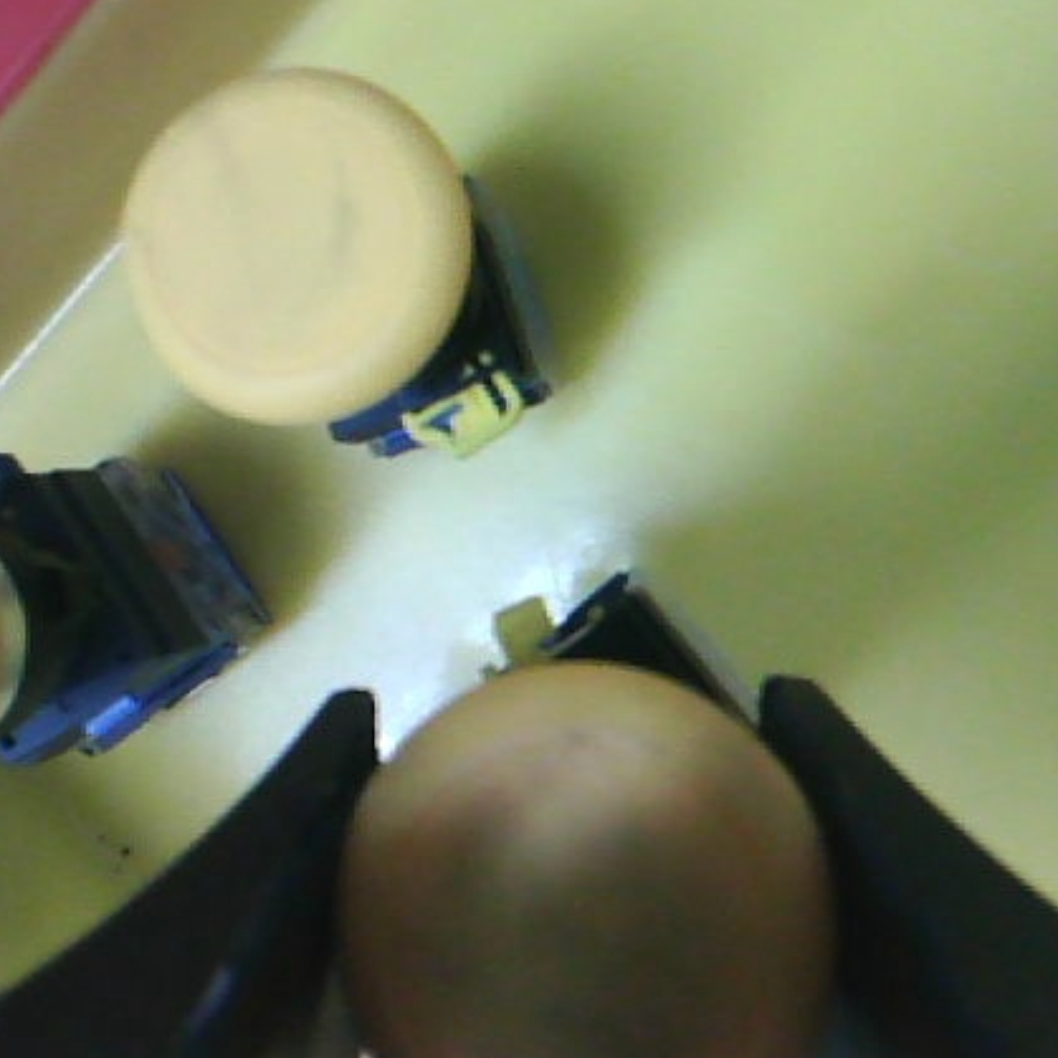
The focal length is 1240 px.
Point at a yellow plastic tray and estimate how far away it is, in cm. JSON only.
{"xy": [942, 193], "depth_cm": 19.4}
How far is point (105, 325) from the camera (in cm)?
21.4
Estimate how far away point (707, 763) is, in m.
0.089
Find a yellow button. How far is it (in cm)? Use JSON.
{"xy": [297, 211], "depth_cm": 13.2}
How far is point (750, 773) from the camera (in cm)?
8.9
